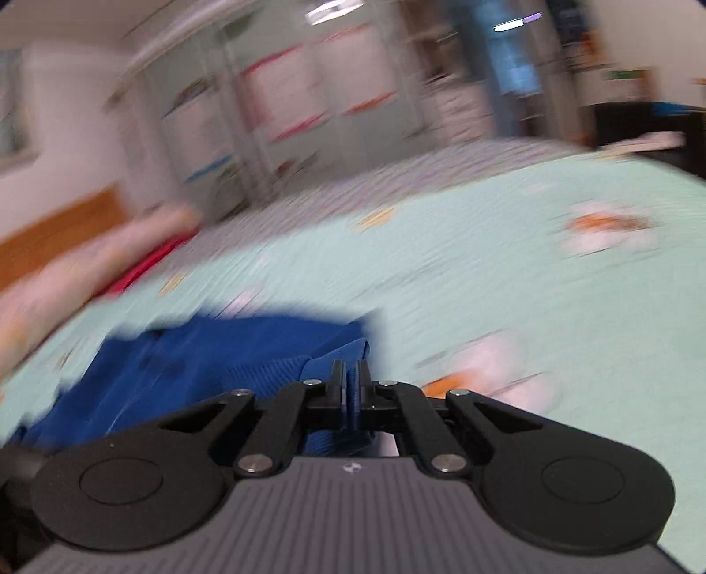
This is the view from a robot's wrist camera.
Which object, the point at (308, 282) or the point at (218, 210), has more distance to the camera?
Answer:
The point at (218, 210).
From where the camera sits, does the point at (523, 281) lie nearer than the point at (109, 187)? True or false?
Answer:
True.
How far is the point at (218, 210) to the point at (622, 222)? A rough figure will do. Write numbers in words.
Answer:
Two hundred sixty-seven centimetres.
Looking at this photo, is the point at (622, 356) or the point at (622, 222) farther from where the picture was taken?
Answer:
The point at (622, 222).
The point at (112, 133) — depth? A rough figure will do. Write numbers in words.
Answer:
One hundred seventy-three centimetres.
